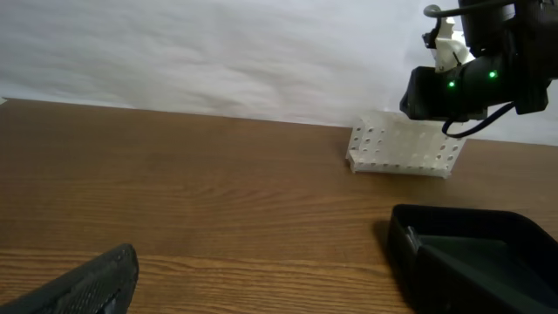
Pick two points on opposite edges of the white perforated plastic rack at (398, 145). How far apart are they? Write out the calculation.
True span ≈ 18.2 cm
Edges: (351, 140), (461, 147)
Apparent span = √((461 - 351)² + (147 - 140)²) = 110 px
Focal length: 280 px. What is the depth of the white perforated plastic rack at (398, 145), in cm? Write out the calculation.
Depth = focal length · true span / apparent span = 280 · 18.2 / 110 = 46.3 cm
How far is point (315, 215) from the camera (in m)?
0.380
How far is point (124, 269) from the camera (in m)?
0.089
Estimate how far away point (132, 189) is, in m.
0.385
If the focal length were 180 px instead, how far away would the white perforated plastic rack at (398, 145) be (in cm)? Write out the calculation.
Depth = focal length · true span / apparent span = 180 · 18.2 / 110 = 29.8 cm
